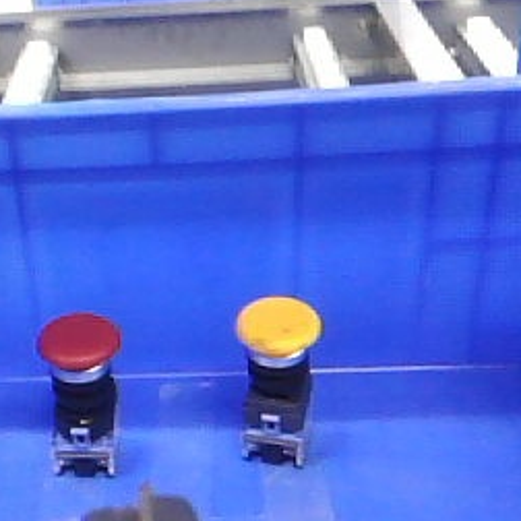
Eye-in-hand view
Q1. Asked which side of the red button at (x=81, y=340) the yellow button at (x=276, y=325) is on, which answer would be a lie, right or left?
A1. left

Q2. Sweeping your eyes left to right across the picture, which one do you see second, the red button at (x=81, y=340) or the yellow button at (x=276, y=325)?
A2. the yellow button

